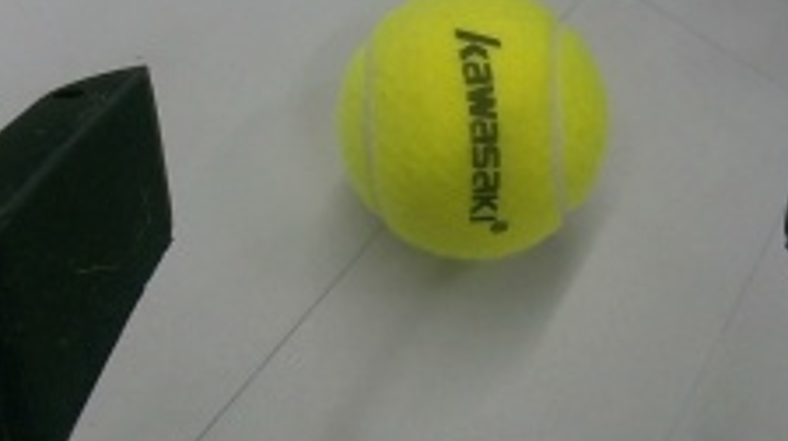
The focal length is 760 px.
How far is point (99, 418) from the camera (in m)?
0.173
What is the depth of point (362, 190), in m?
0.183
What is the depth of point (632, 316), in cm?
20.7
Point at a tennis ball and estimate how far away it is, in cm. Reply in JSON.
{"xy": [471, 96], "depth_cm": 16.0}
